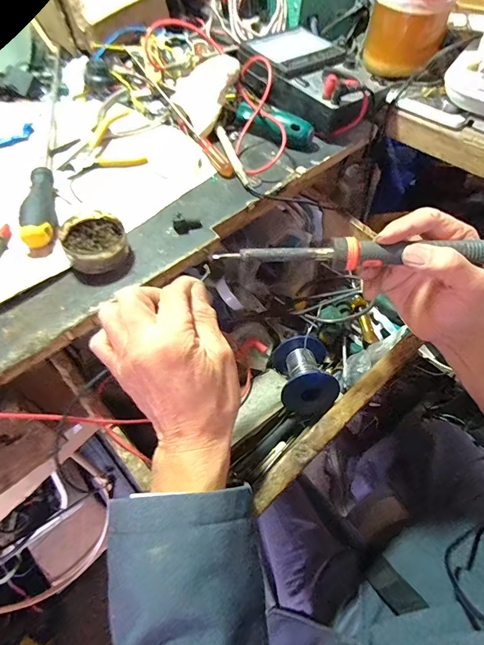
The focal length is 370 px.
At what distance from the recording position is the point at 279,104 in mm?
455

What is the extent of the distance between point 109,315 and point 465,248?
276 mm

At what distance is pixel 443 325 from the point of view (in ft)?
1.04

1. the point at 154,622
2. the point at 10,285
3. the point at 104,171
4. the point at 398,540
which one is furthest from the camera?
the point at 398,540

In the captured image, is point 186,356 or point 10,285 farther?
point 10,285

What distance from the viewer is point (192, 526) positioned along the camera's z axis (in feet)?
0.80

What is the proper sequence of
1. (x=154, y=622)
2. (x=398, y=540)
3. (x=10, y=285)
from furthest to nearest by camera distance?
(x=398, y=540) → (x=10, y=285) → (x=154, y=622)

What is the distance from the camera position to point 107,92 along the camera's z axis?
1.580ft

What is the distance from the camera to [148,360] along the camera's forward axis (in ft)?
0.85

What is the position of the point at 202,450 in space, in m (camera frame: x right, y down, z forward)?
(-0.029, 0.093, 0.269)

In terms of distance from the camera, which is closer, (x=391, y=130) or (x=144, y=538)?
(x=144, y=538)

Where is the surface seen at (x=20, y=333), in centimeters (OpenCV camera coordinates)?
(-17.6, 0.9, 29.6)

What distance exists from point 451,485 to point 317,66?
57.6 centimetres

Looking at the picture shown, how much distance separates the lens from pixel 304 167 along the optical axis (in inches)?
16.58

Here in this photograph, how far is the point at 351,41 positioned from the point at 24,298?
591mm

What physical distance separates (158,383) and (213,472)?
76 millimetres

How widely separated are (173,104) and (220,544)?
0.45 meters

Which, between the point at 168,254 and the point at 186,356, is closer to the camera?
the point at 186,356

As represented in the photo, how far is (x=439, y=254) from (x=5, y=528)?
2.687 ft

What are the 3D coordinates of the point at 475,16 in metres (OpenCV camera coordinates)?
(0.318, -0.416, 0.507)

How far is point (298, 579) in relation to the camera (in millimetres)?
455

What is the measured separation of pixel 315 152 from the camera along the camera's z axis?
42.3 centimetres

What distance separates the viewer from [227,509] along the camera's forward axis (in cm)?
25.6
